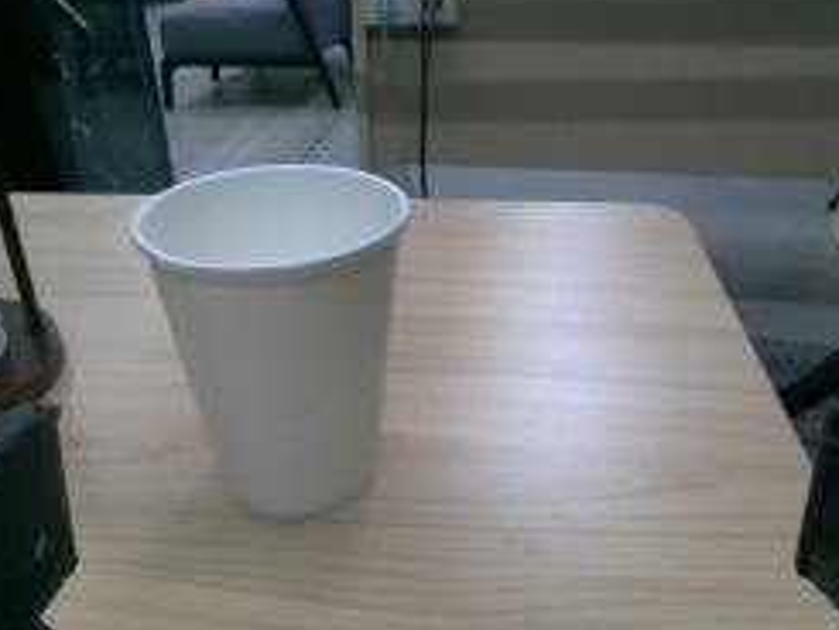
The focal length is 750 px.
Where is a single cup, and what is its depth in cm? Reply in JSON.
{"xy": [279, 337], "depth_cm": 18.7}
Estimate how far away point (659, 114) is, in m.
1.39
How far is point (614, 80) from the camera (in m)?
1.37
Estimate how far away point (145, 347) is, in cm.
32.1
